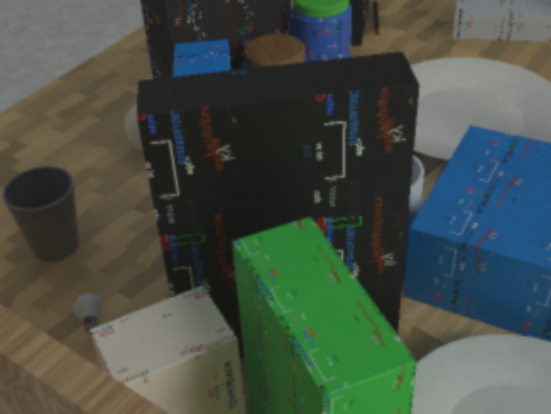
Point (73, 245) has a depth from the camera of eighty-eight centimetres.
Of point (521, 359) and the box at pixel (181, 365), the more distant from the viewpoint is point (521, 359).
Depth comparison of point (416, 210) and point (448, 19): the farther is point (448, 19).
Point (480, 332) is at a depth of seventy-seven centimetres.
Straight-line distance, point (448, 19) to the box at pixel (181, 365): eighty-nine centimetres.
